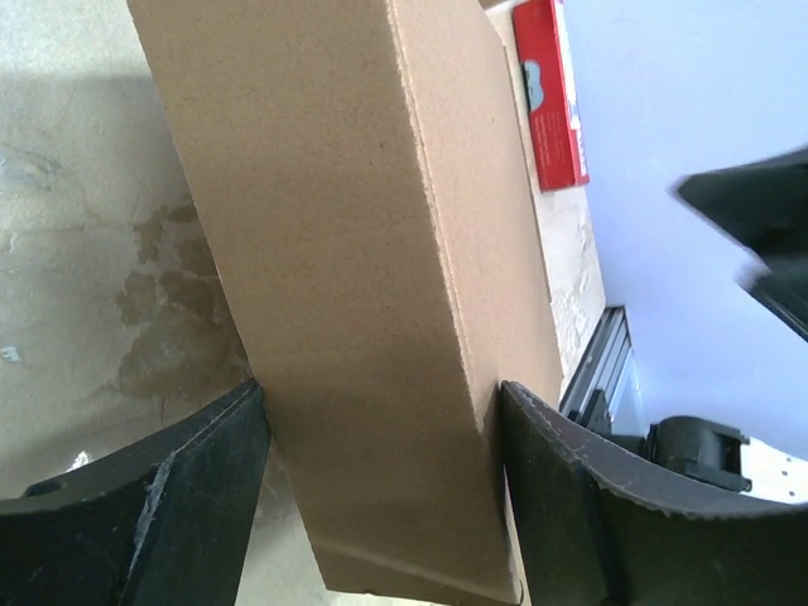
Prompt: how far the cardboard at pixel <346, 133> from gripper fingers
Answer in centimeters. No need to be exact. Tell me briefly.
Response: The cardboard at pixel <346, 133> is located 8 centimeters from the end effector's fingertips.

